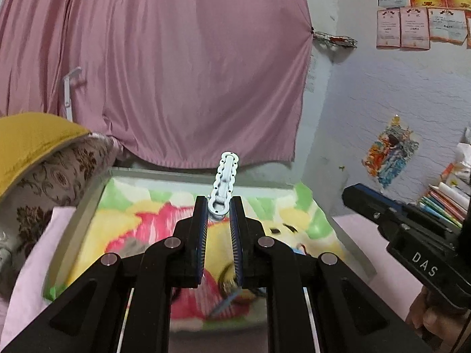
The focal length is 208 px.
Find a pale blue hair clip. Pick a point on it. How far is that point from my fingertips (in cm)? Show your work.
Where the fingertips would meet: at (217, 204), depth ≈ 13.1 cm
Pale blue hair clip: at (225, 182), depth ≈ 14.5 cm
Forward = object depth − fingertip depth = 14.5 − 13.1 = 1.4 cm
Right of the fingertips ≈ 0.6 cm
Down from the fingertips ≈ -1.2 cm
Straight-line distance = √(forward² + right² + down²) = √(1.4² + 0.6² + (-1.2)²) = 1.9 cm
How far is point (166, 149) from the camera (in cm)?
130.7
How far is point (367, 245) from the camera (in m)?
0.26
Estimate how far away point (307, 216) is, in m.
0.32
